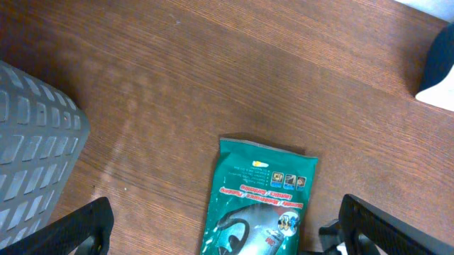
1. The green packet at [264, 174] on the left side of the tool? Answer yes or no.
No
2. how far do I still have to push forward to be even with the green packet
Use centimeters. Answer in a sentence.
The approach-axis offset between the TCP and the green packet is 18.3 centimetres.
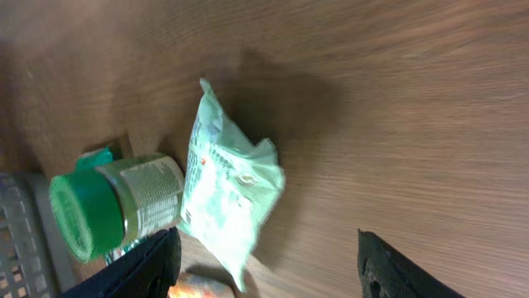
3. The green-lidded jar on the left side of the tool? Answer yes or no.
Yes
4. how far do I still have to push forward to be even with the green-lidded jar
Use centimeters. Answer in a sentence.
The approach-axis offset between the TCP and the green-lidded jar is 8.4 centimetres.
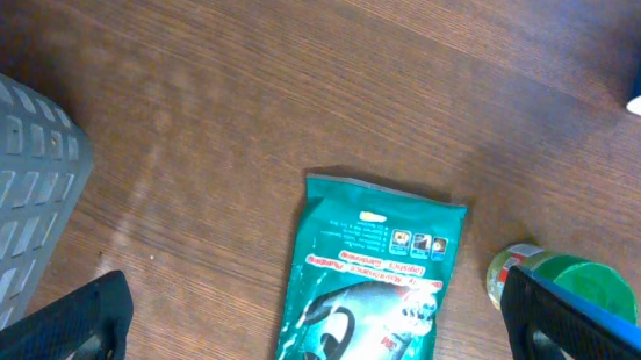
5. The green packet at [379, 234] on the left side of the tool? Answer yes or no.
No
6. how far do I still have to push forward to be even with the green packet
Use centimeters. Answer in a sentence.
The approach-axis offset between the TCP and the green packet is 18.1 centimetres.
